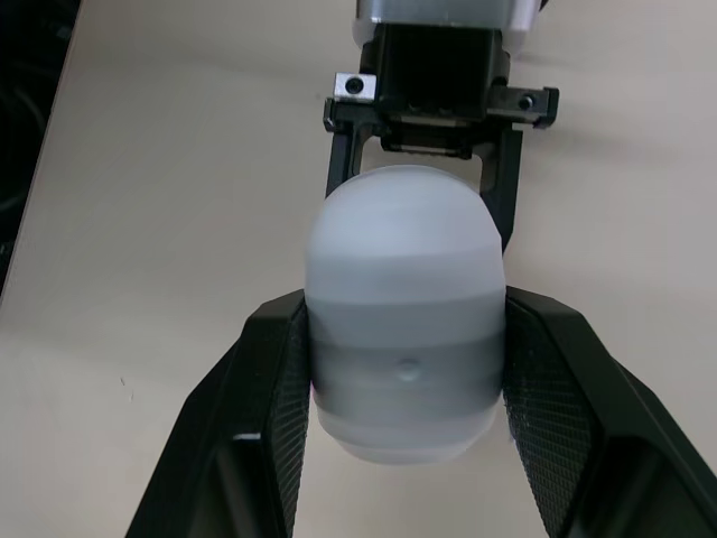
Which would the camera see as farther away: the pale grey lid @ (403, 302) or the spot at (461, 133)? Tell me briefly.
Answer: The spot at (461, 133) is further away.
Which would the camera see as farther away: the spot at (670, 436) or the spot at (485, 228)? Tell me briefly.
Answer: The spot at (485, 228) is further away.
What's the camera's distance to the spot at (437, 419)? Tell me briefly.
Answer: Around 0.084 meters.
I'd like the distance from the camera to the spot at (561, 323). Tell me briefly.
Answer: I'd say 0.072 meters.
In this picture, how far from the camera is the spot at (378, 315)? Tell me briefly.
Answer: 0.080 meters from the camera.
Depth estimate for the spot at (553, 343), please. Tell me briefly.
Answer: Looks like 0.067 meters.
